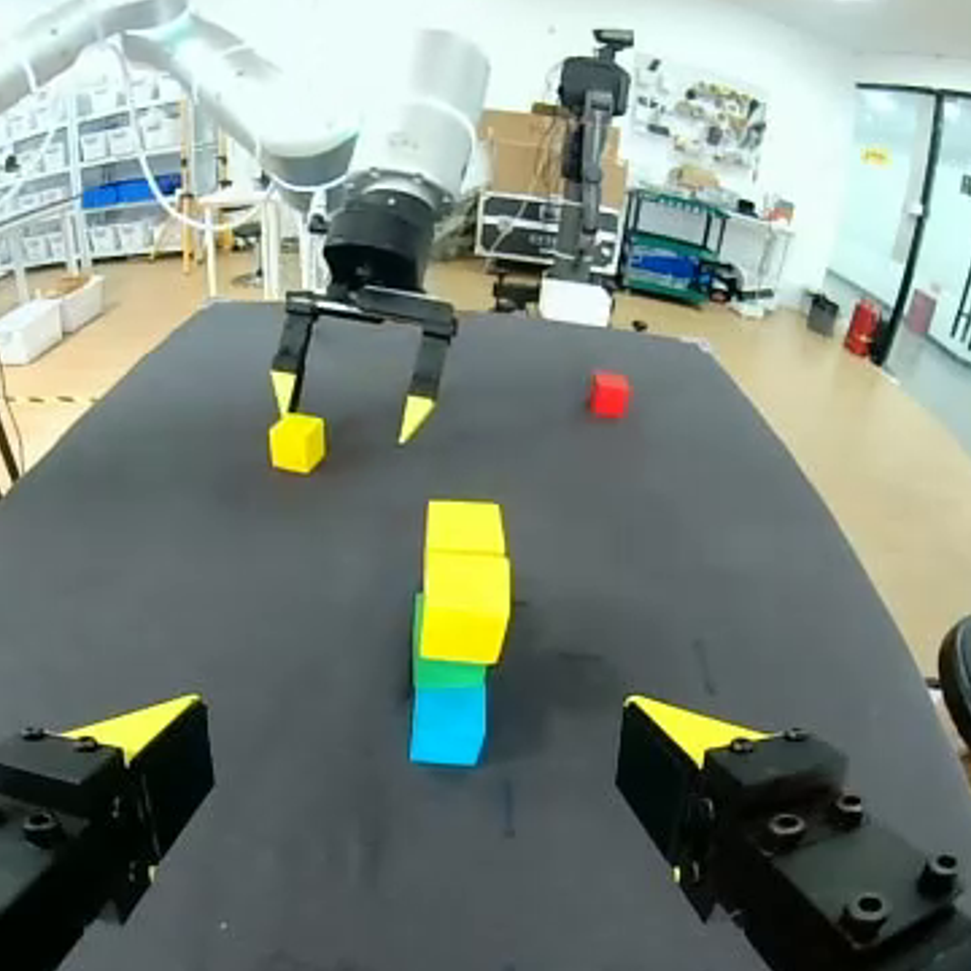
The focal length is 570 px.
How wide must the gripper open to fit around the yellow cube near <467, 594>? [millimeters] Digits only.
30
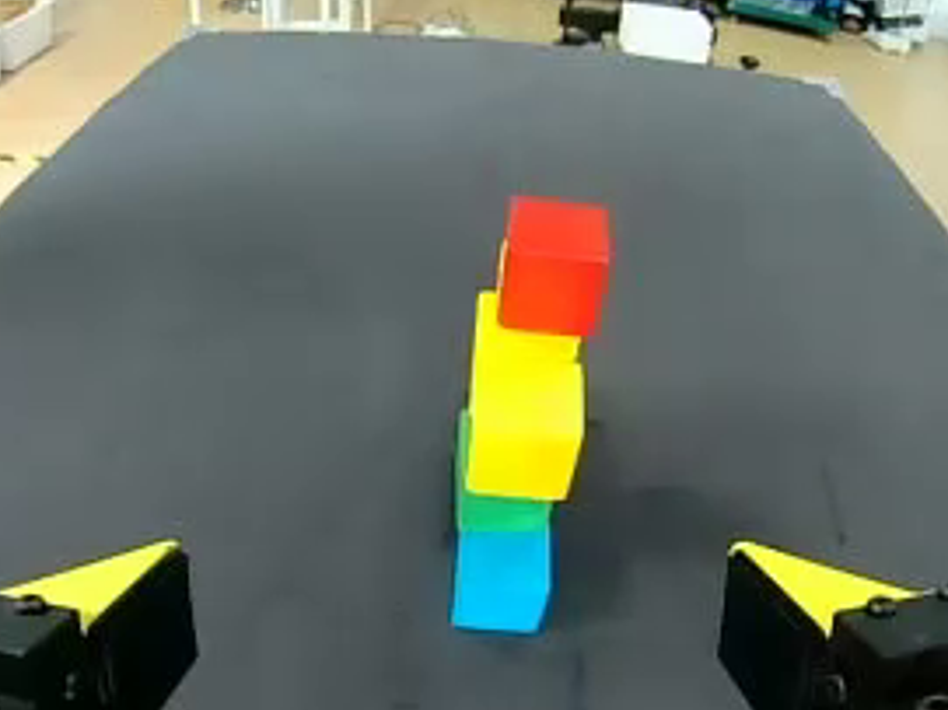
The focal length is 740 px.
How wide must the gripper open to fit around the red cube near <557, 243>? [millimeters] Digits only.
30
